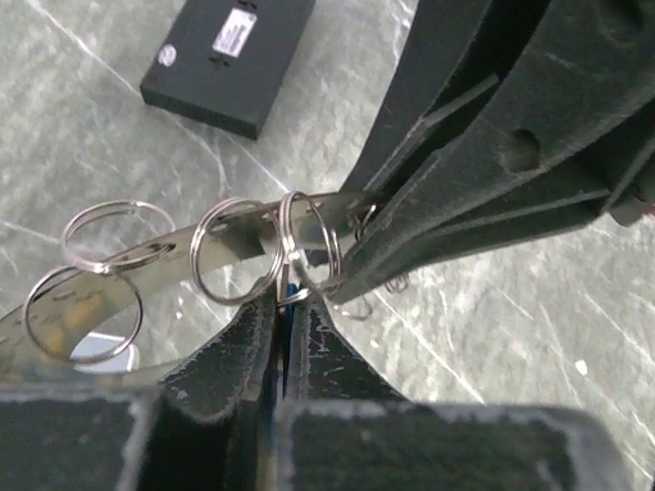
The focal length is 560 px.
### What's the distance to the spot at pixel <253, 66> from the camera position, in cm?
45.2 cm

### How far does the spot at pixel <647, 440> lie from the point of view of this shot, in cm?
41.8 cm

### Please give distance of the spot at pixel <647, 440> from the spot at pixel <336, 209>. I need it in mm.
394 mm

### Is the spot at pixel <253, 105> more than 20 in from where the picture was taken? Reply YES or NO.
NO

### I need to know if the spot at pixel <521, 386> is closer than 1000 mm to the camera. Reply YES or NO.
YES

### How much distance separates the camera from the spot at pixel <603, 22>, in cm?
7.8 cm

